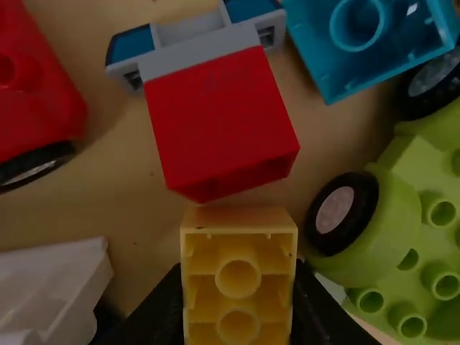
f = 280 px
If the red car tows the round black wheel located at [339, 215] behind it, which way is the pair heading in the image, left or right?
Left
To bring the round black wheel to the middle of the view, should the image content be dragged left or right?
Left
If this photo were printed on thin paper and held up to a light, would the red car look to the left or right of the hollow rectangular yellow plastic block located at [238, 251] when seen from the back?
Right
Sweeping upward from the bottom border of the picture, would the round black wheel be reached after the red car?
No
